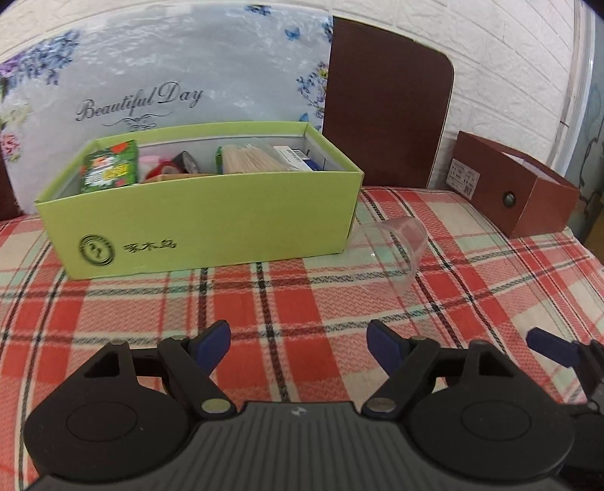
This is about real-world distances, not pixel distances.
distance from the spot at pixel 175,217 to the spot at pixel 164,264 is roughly 5.0 cm
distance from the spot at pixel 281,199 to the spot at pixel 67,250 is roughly 19.4 cm
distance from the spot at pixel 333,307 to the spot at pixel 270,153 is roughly 17.9 cm
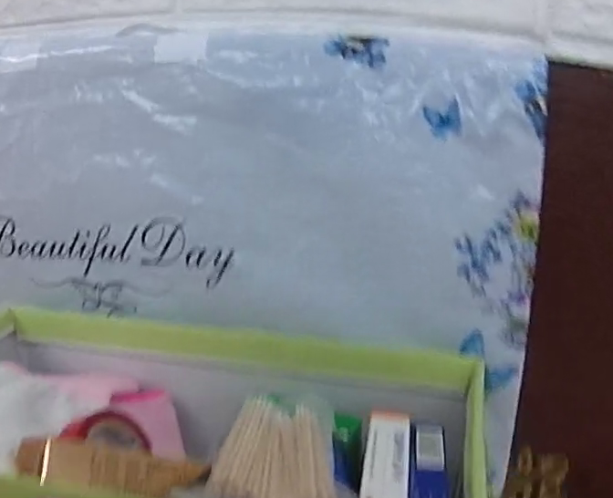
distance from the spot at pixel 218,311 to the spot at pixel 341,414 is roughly 8.7 cm
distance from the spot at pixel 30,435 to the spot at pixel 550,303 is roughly 26.1 cm
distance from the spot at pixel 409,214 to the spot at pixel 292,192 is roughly 6.0 cm
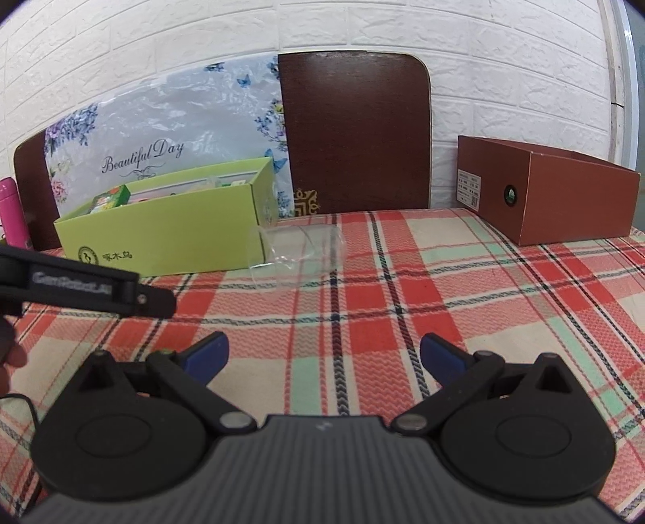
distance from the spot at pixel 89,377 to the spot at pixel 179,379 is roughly 3.1 cm
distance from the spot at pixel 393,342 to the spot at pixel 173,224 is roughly 23.3 cm
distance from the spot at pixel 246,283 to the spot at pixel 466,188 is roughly 33.8 cm
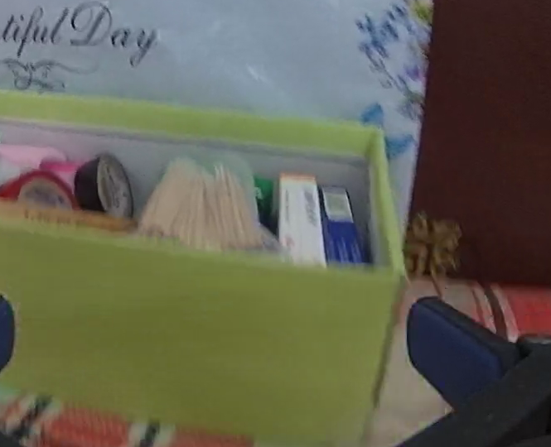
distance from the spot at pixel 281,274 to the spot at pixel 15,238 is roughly 9.6 cm
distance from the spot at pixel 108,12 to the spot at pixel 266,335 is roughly 22.4 cm
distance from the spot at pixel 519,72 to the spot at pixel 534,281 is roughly 13.5 cm
